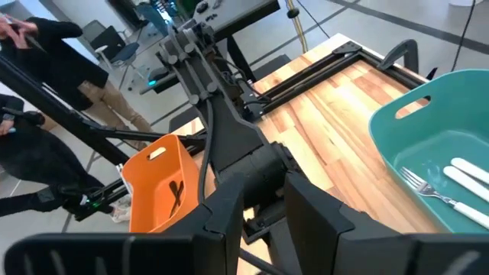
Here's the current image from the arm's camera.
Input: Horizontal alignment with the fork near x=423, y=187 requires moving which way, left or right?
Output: right
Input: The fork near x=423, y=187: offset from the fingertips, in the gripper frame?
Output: right by 0.283 m, then down by 0.157 m, then forward by 0.250 m
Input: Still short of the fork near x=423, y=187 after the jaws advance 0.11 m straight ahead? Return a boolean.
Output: true
